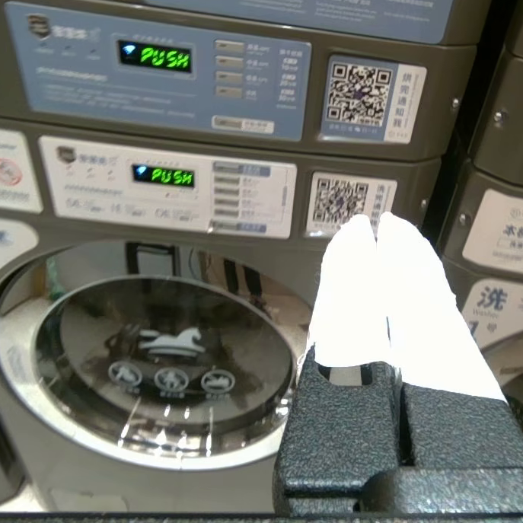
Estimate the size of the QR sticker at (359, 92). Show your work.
Real span ≈ 6.1 cm
Edge pixels: (355, 124), (363, 65)
Span in the image = sqrt((363 - 355)^2 + (124 - 65)^2) = 60 px
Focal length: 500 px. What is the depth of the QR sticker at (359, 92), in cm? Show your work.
Distance from the camera = focal length * real span / span in the image = 500 * 6.1 / 60 = 50.8 cm
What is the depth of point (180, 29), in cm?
46.2
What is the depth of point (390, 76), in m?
0.50
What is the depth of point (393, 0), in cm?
45.8
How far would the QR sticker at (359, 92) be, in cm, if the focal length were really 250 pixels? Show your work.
Distance from the camera = focal length * real span / span in the image = 250 * 6.1 / 60 = 25.4 cm
